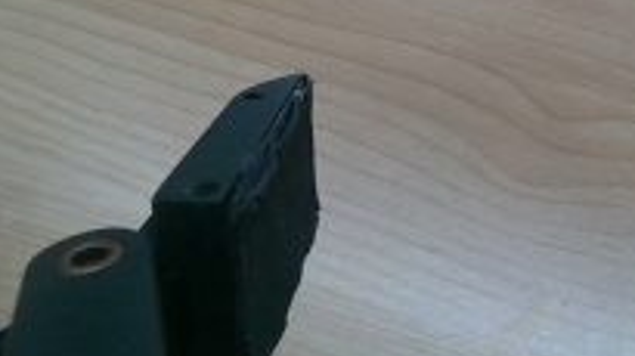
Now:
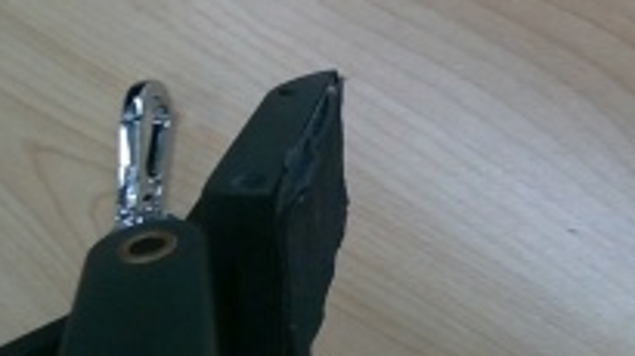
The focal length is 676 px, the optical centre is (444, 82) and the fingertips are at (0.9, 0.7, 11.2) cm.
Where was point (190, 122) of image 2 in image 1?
[3, 220]
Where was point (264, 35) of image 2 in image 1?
[87, 118]
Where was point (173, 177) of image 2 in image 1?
out of view
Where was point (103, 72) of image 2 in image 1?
out of view
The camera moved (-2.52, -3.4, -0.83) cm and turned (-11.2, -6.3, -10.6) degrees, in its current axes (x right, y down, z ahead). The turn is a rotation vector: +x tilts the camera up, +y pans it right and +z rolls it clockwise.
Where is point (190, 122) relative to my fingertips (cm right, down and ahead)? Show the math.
Match in image 1: (3, 220)
Lens distortion: small
With the camera's turn undone = (3, 220) rotated by (11.2, 6.3, 10.6) degrees = (101, 12)
Parallax in y = 12 − 122 = -110 px
Pixels from centre = 12 − 82 = -70 px
Depth = (focal length × move down − pixels from centre × move ahead) / parallax = (676 × (-3.4) − (-70) × (-0.83)) / (-110) = (-2298.4 − 58.1) / (-110) = -2356.5 / (-110) = 21.4 cm
Right of the camera = (x − centre x) × depth / focal length = (190 − 444) × 21.4 / 676 = -8.0 cm
Down from the camera = (y − centre y) × depth / focal length = (122 − 82) × 21.4 / 676 = 1.3 cm
From the fingertips = (right, down, depth) − fingertips = (-8.0, 1.3, 21.4) − (0.9, 0.7, 11.2) = (-8.9, 0.6, 10.2) cm
Between the fingers? no
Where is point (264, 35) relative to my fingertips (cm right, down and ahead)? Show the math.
Match in image 1: (87, 118)
Lens distortion: small
With the camera's turn undone = (87, 118) rotated by (11.2, 6.3, 10.6) degrees = (183, -71)
Parallax in y = -71 − 35 = -106 px
Pixels from centre = -71 − 82 = -153 px
Depth = (focal length × move down − pixels from centre × move ahead) / parallax = (676 × (-3.4) − (-153) × (-0.83)) / (-106) = (-2298.4 − 126.99) / (-106) = -2425.39 / (-106) = 22.9 cm
Right of the camera = (x − centre x) × depth / focal length = (264 − 444) × 22.9 / 676 = -6.1 cm
Down from the camera = (y − centre y) × depth / focal length = (35 − 82) × 22.9 / 676 = -1.6 cm
From the fingertips = (right, down, depth) − fingertips = (-6.1, -1.6, 22.9) − (0.9, 0.7, 11.2) = (-7.0, -2.3, 11.7) cm
Between the fingers? no
